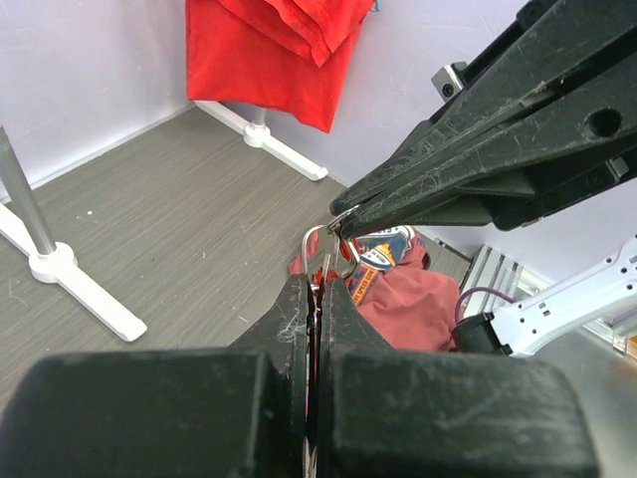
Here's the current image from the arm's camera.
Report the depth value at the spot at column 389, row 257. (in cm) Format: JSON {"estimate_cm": 64.1}
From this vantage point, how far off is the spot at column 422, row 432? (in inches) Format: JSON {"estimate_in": 1.2}
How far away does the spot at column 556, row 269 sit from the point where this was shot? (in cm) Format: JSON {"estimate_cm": 76.1}
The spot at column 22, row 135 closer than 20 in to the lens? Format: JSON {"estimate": false}
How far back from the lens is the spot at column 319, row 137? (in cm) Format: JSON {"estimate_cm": 86.7}
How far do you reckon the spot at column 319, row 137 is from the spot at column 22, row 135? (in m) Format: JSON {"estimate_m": 0.545}
